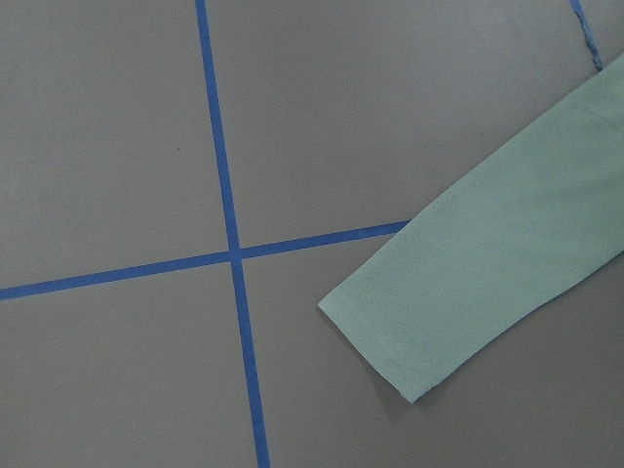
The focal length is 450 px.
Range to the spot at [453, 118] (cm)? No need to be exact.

Roughly 45 cm from the viewpoint.

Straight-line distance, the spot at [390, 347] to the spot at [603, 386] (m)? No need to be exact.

Close to 0.19 m.

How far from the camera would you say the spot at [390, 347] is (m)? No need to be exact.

0.40 m.

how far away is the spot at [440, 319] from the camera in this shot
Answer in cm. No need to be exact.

The spot at [440, 319] sits about 41 cm away.

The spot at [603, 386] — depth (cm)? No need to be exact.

It's roughly 40 cm from the lens.

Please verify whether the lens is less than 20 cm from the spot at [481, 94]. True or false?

False

